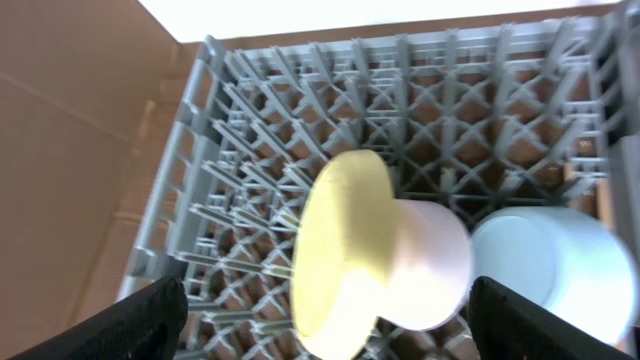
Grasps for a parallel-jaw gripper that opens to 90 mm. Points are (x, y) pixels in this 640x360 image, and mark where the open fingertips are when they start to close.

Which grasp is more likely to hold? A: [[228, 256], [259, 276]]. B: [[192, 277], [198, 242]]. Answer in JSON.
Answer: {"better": "B", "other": "finger_hits_object"}

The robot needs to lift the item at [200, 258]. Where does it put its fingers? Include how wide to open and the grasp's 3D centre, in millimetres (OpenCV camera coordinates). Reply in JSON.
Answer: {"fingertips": [[199, 275], [210, 247]], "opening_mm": 33, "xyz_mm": [-134, 93, 371]}

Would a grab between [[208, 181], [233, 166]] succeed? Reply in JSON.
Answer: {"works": true}

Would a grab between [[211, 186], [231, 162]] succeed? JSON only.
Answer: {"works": true}

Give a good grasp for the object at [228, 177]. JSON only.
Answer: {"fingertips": [[202, 182], [240, 167]]}

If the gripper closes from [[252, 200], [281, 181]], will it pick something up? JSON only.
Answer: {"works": false, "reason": "misses"}

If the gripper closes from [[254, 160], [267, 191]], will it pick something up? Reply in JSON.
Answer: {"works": true}

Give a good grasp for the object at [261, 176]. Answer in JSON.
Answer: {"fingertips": [[245, 186], [273, 166]]}

